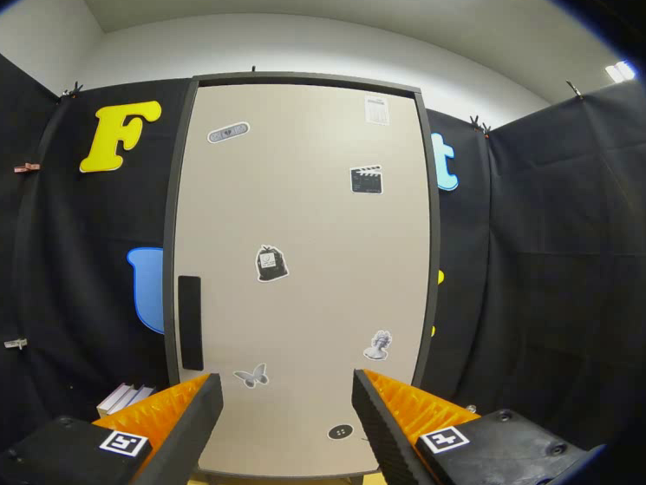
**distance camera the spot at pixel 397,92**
39.3 centimetres

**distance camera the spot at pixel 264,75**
36.4 centimetres

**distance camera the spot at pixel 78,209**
63.2 centimetres

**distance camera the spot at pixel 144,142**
72.5 centimetres

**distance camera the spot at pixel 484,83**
131.1 centimetres

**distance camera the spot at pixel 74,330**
57.1 centimetres

